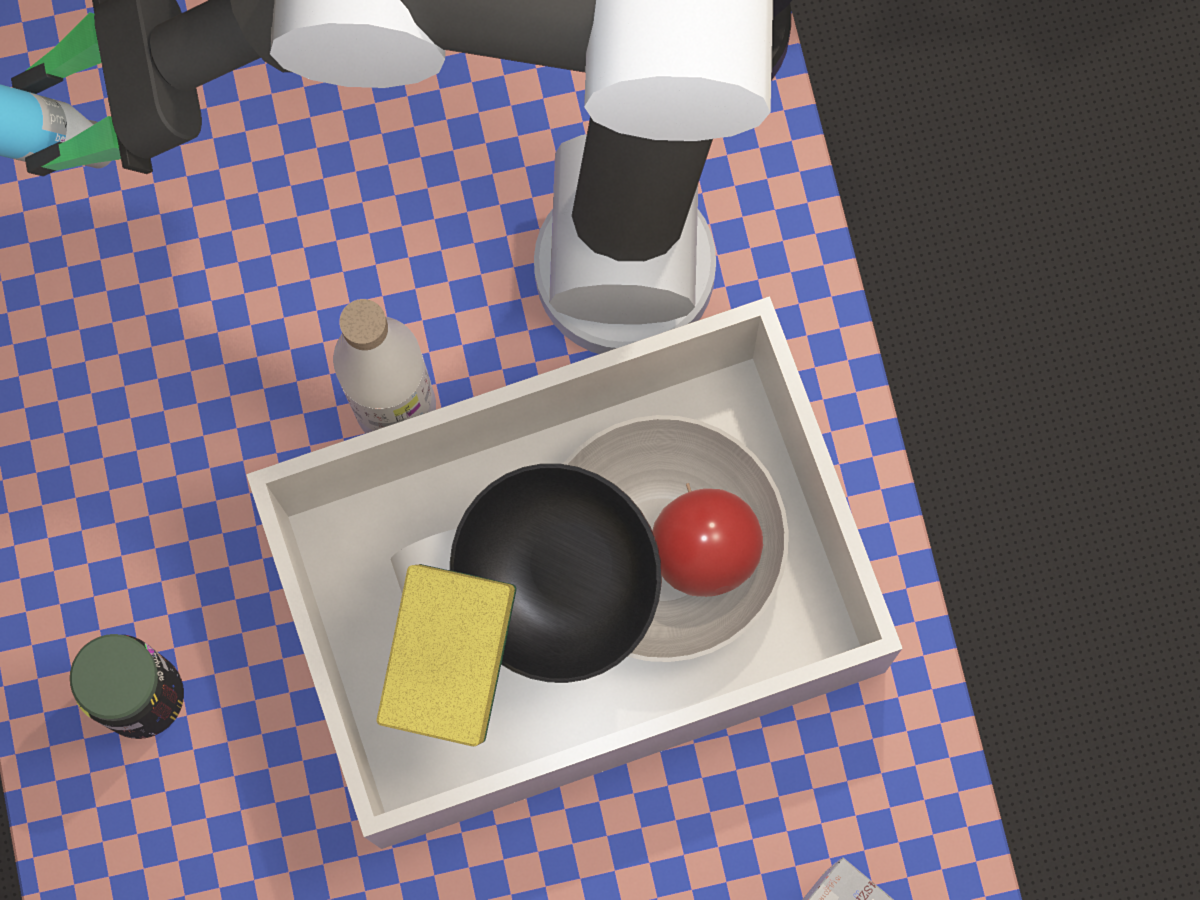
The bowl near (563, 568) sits 1.7 m from the camera.
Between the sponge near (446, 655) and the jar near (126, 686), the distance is 0.2 m.
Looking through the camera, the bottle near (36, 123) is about 1.6 m away.
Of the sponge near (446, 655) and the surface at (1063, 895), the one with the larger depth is the surface at (1063, 895).
